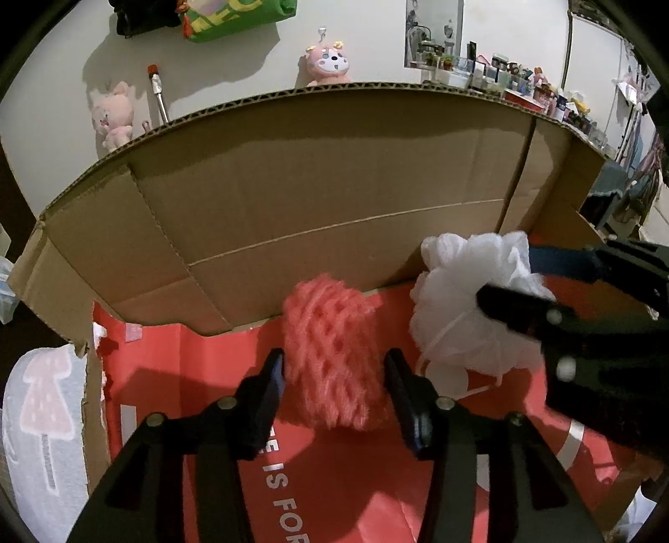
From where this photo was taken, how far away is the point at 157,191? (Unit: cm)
8.1cm.
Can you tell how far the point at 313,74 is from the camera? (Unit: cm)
62.0cm.
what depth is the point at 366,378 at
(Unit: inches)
3.8in.
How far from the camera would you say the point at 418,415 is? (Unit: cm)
6.8cm.
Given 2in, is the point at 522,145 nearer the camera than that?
No.
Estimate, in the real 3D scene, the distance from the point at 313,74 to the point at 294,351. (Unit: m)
0.899m.
